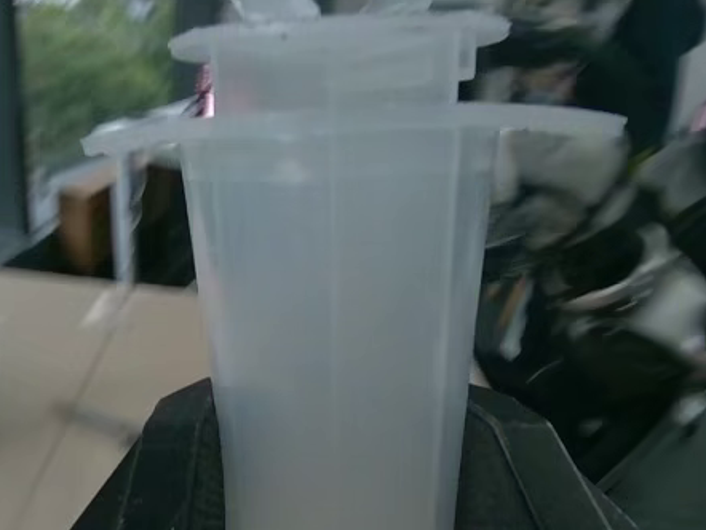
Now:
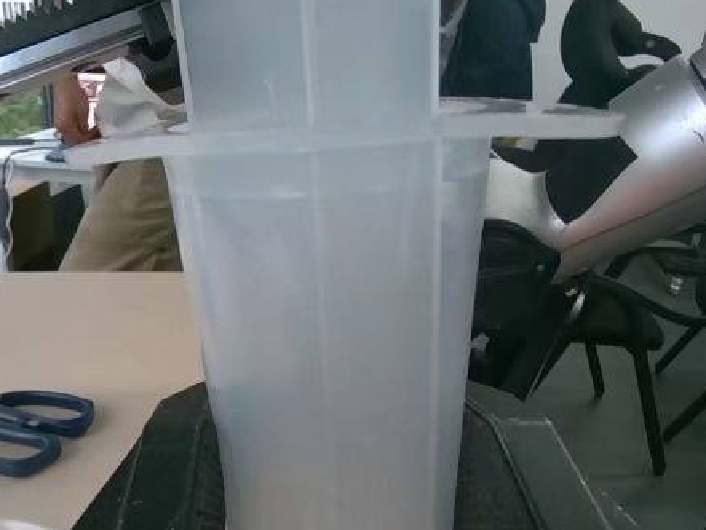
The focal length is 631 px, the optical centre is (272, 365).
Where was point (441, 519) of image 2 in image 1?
on the gripper
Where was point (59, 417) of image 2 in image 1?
hidden
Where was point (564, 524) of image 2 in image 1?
on the gripper
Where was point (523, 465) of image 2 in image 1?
on the gripper
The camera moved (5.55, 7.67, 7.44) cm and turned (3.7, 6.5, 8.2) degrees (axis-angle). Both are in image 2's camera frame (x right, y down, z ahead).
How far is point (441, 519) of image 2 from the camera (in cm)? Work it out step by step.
Match in image 1: it moves with the camera, so can't triangulate
Estimated depth ≈ 8.1 cm
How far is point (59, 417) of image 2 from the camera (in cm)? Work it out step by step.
Match in image 1: hidden, so can't triangulate
Estimated depth ≈ 39.8 cm
